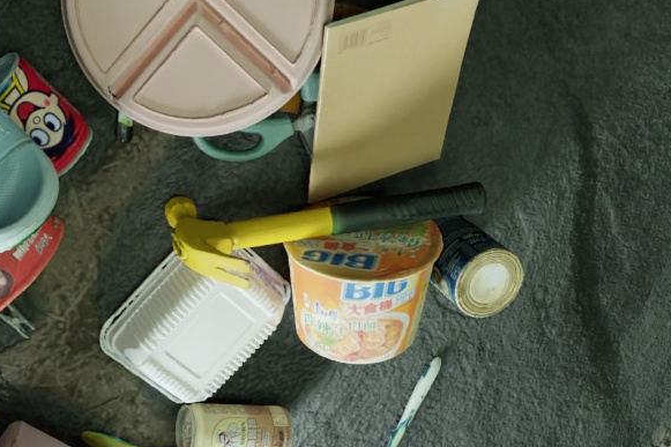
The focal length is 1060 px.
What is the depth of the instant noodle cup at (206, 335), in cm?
104.8
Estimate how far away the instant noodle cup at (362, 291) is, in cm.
103.3
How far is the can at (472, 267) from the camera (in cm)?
107.1
